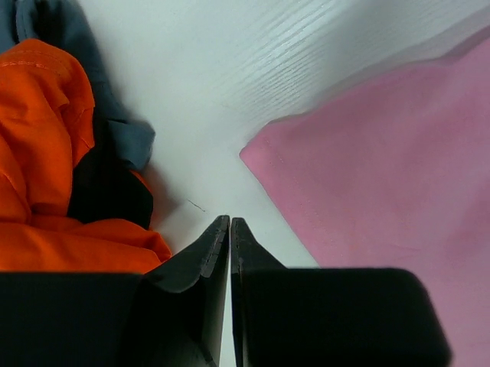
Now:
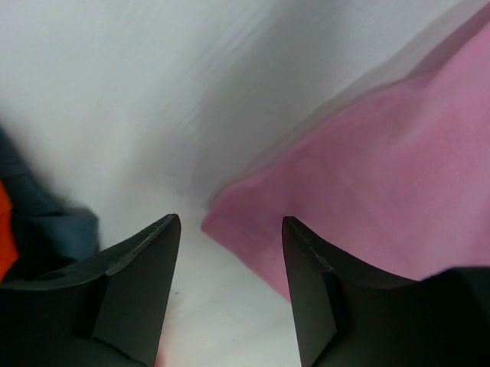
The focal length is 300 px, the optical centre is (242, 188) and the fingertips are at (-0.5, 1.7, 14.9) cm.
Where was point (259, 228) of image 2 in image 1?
[287, 166]
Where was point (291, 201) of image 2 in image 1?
[319, 147]
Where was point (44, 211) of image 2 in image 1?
[115, 117]
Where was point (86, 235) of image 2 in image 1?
[143, 145]
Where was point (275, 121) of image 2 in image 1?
[321, 74]
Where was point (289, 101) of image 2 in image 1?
[336, 58]
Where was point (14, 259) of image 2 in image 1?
[91, 146]
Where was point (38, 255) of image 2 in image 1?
[107, 150]
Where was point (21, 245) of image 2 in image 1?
[97, 138]
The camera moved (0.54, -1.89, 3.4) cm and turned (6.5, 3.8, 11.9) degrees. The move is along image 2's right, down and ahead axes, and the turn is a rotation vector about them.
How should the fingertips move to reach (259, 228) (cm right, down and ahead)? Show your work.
Match in image 1: (287, 166)
Lens distortion: small
With the camera's turn undone = (287, 166) rotated by (-6.5, -3.8, -11.9) degrees = (265, 193)
Shift in y = 193 - 228 = -35 px
Pixels from centre = 193 - 188 = 5 px
Depth = (focal length * move down - pixels from centre * move ahead) / shift = (300 * (-1.89) - 5 * 3.4) / (-35) = (-567 - 17) / (-35) = -584 / (-35) = 16.7 cm
Right of the camera = (x - centre x) * depth / focal length = (259 - 242) * 16.7 / 300 = 0.9 cm
Down from the camera = (y - centre y) * depth / focal length = (228 - 188) * 16.7 / 300 = 2.2 cm
From the fingertips = (right, down, depth) - fingertips = (0.9, 2.2, 16.7) - (-0.5, 1.7, 14.9) = (1.4, 0.5, 1.8) cm
Between the fingers? maybe
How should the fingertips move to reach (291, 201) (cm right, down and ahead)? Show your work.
Match in image 1: (319, 147)
Lens distortion: small
With the camera's turn undone = (319, 147) rotated by (-6.5, -3.8, -11.9) degrees = (291, 169)
Shift in y = 169 - 201 = -32 px
Pixels from centre = 169 - 188 = -19 px
Depth = (focal length * move down - pixels from centre * move ahead) / shift = (300 * (-1.89) - (-19) * 3.4) / (-32) = (-567 - (-64.6)) / (-32) = -502.4 / (-32) = 15.7 cm
Right of the camera = (x - centre x) * depth / focal length = (291 - 242) * 15.7 / 300 = 2.6 cm
Down from the camera = (y - centre y) * depth / focal length = (201 - 188) * 15.7 / 300 = 0.7 cm
From the fingertips = (right, down, depth) - fingertips = (2.6, 0.7, 15.7) - (-0.5, 1.7, 14.9) = (3.1, -1.0, 0.8) cm
Between the fingers? maybe
